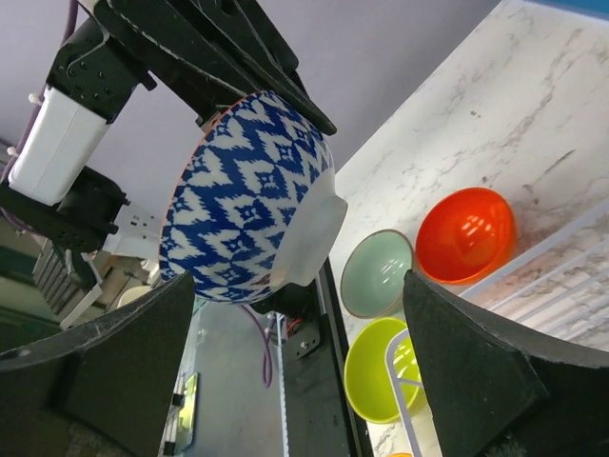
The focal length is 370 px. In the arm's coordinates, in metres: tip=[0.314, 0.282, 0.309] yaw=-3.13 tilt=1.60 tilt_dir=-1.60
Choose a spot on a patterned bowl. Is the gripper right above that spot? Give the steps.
Patterned bowl: at (254, 218)
Going straight down, the gripper lands at: (580, 423)
Error right in the picture ≈ 0.000 m
Error up in the picture ≈ 0.019 m
Picture right, in the arm's axes = (cos(yaw), sin(yaw)) = (cos(-3.13), sin(-3.13)) = (-1.000, -0.012)
Picture up, in the arm's axes = (-sin(yaw), cos(yaw)) = (0.012, -1.000)
Move = error right × picture right + error up × picture up = 0.000 × (-1.000, -0.012) + 0.019 × (0.012, -1.000) = (0.000, -0.019) m
New position = tip + move = (0.314, 0.282) + (0.000, -0.019) = (0.314, 0.263) m
Distance to move = √(0.000² + (-0.019)²) = 0.019 m
Lined up (within 0.02 m)? 0.019 < 0.02, so yes
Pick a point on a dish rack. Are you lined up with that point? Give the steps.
Dish rack: at (563, 304)
Going straight down, the gripper lands at: (580, 423)
Error right in the picture ≈ 0.032 m, after correcting for the viewing angle (in raw pixels, the point is left of the landing spot)
Error up in the picture ≈ 0.094 m
Picture right, in the arm's axes = (cos(yaw), sin(yaw)) = (cos(-3.13), sin(-3.13)) = (-1.000, -0.012)
Picture up, in the arm's axes = (-sin(yaw), cos(yaw)) = (0.012, -1.000)
Move = error right × picture right + error up × picture up = 0.032 × (-1.000, -0.012) + 0.094 × (0.012, -1.000) = (-0.031, -0.094) m
New position = tip + move = (0.314, 0.282) + (-0.031, -0.094) = (0.283, 0.188) m
Distance to move = √((-0.031)² + (-0.094)²) = 0.099 m
Lined up (within 0.02 m)? 0.099 ≥ 0.02, so no
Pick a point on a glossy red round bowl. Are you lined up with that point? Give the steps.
Glossy red round bowl: at (466, 240)
Going straight down, the gripper lands at: (580, 423)
Error right in the picture ≈ -0.019 m
Error up in the picture ≈ 0.190 m
Picture right, in the arm's axes = (cos(yaw), sin(yaw)) = (cos(-3.13), sin(-3.13)) = (-1.000, -0.012)
Picture up, in the arm's axes = (-sin(yaw), cos(yaw)) = (0.012, -1.000)
Move = error right × picture right + error up × picture up = -0.019 × (-1.000, -0.012) + 0.190 × (0.012, -1.000) = (0.021, -0.190) m
New position = tip + move = (0.314, 0.282) + (0.021, -0.190) = (0.335, 0.092) m
Distance to move = √(0.021² + (-0.190)²) = 0.191 m
Lined up (within 0.02 m)? 0.191 ≥ 0.02, so no
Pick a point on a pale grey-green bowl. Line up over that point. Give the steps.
Pale grey-green bowl: at (379, 262)
Going straight down, the gripper lands at: (580, 423)
Error right in the picture ≈ -0.138 m
Error up in the picture ≈ 0.229 m
Picture right, in the arm's axes = (cos(yaw), sin(yaw)) = (cos(-3.13), sin(-3.13)) = (-1.000, -0.012)
Picture up, in the arm's axes = (-sin(yaw), cos(yaw)) = (0.012, -1.000)
Move = error right × picture right + error up × picture up = -0.138 × (-1.000, -0.012) + 0.229 × (0.012, -1.000) = (0.141, -0.227) m
New position = tip + move = (0.314, 0.282) + (0.141, -0.227) = (0.455, 0.055) m
Distance to move = √(0.141² + (-0.227)²) = 0.267 m
Lined up already (within 0.02 m)? 0.267 ≥ 0.02, so no
